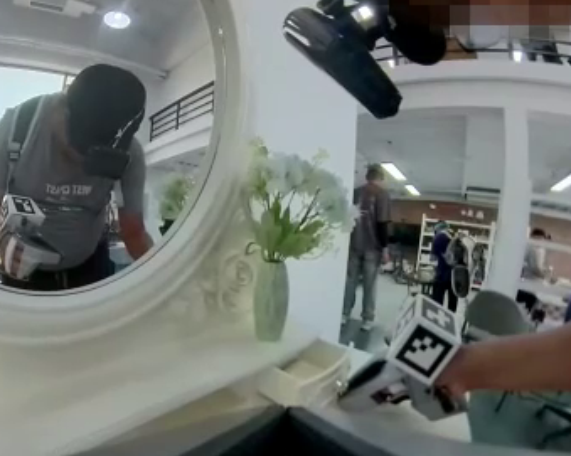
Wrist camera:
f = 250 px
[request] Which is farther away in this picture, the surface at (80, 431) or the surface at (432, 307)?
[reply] The surface at (432, 307).
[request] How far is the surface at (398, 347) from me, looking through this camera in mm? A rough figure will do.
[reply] 262 millimeters.
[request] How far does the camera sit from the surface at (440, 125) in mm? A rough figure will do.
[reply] 2611 millimeters.
